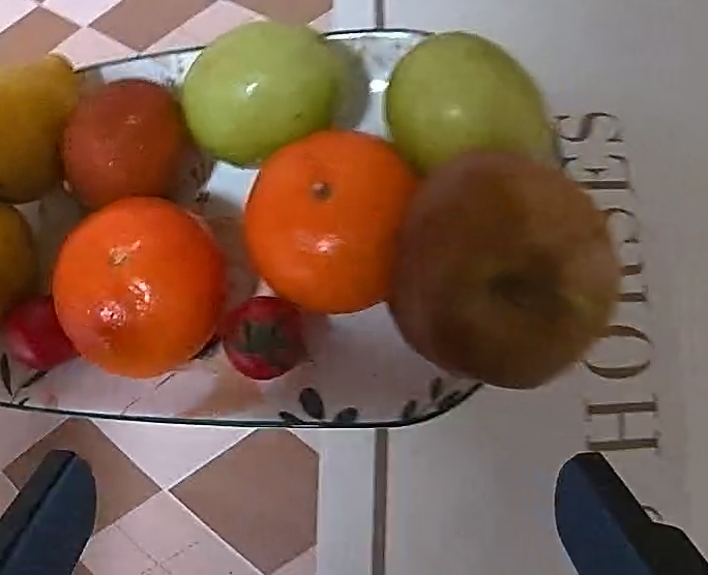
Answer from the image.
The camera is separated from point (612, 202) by 24.4 cm.
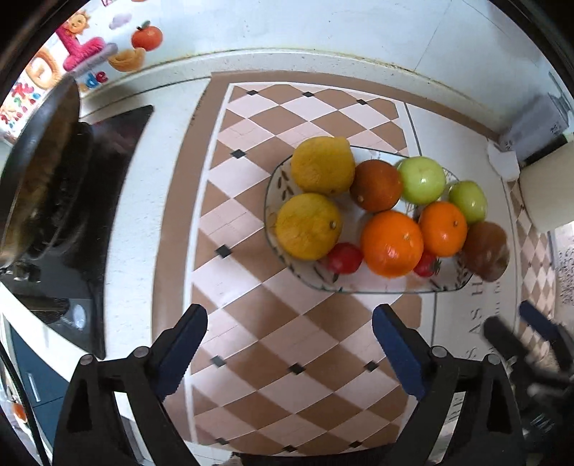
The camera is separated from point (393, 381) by 20.4 cm.
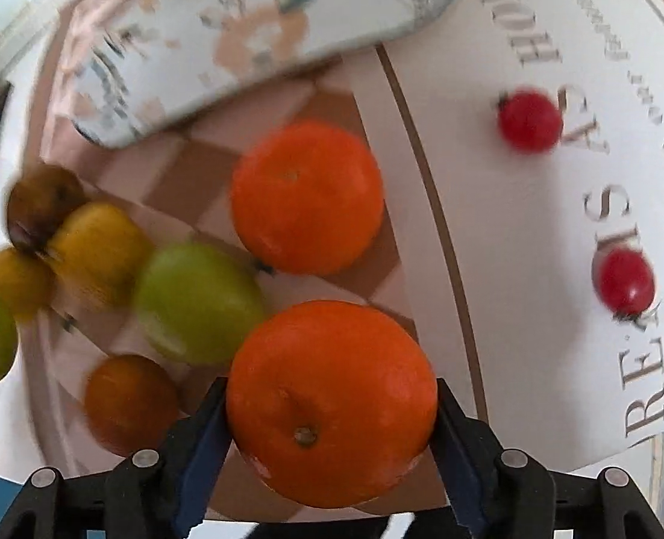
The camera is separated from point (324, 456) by 8.1 cm.
